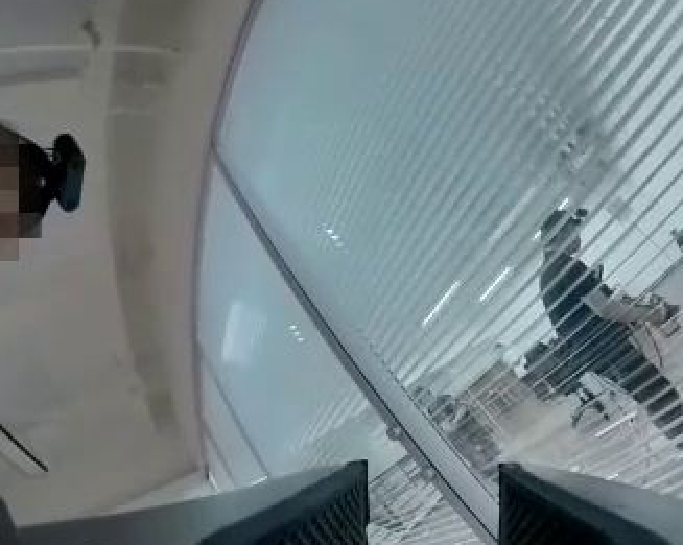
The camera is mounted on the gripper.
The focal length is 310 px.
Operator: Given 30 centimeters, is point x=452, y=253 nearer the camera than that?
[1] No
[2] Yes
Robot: 1
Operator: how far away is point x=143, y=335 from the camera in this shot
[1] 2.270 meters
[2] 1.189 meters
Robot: 1
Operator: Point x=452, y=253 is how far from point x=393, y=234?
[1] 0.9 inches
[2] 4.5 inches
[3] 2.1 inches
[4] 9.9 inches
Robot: 2
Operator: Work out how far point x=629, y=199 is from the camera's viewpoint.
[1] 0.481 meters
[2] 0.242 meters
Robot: 2
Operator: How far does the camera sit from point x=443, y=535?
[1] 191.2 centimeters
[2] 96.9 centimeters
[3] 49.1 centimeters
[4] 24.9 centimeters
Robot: 3
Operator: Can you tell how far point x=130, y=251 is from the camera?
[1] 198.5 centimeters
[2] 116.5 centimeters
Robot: 1
